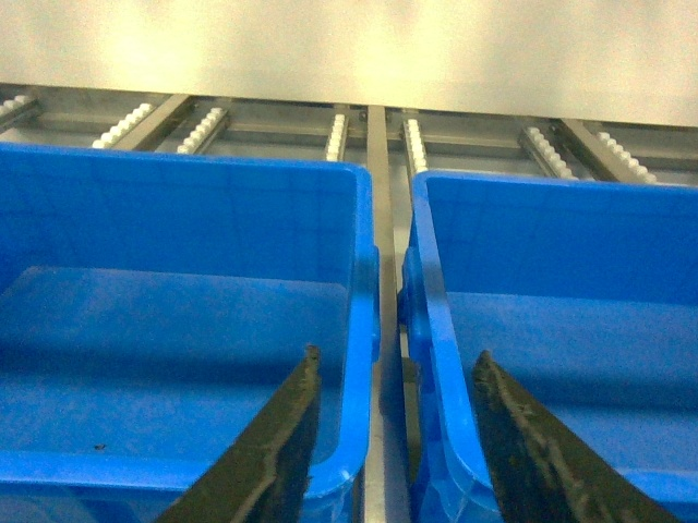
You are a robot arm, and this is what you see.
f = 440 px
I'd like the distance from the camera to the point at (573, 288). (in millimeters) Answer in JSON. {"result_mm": 527}
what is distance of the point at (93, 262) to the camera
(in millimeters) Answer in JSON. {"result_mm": 523}
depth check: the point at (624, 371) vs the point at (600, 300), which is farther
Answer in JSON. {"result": "point at (600, 300)"}
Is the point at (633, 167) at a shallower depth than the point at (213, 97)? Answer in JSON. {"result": true}
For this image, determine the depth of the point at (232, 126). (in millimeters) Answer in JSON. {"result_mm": 1029}
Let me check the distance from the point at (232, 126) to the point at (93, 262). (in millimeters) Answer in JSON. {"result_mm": 606}
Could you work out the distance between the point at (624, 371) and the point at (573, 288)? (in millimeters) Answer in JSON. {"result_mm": 109}
